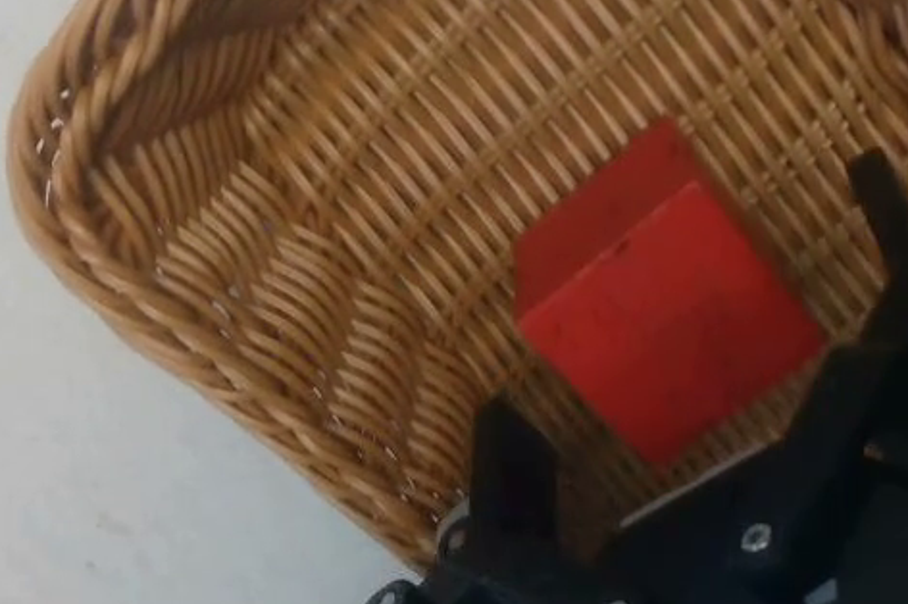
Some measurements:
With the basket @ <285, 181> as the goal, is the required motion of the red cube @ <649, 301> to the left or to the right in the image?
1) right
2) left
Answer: 2
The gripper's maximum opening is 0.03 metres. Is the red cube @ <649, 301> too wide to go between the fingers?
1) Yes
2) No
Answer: 1
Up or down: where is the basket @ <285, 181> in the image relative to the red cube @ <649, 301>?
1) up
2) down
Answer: 1
